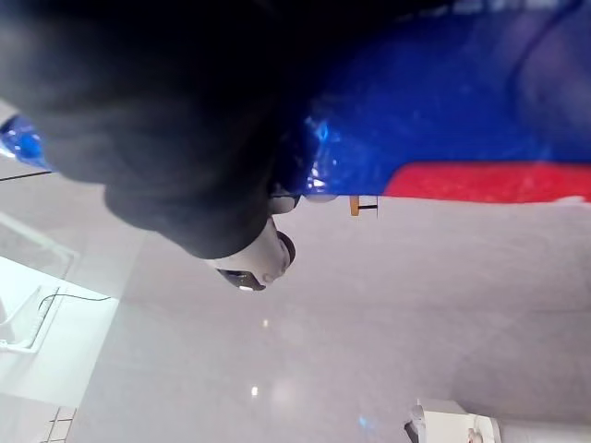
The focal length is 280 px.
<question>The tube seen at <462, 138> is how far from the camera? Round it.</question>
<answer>7 cm</answer>
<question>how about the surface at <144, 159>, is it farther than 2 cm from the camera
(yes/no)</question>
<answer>Yes</answer>
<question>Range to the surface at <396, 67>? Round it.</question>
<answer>6 cm</answer>
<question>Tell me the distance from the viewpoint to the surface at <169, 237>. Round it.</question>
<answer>7 cm</answer>
